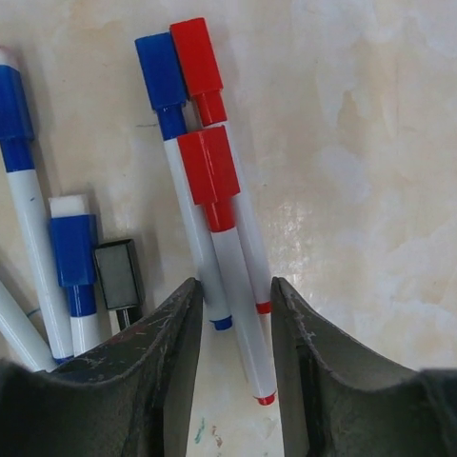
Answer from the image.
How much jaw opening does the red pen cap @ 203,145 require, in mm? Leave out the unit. 16
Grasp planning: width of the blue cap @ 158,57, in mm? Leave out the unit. 12
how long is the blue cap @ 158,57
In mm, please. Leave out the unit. 32
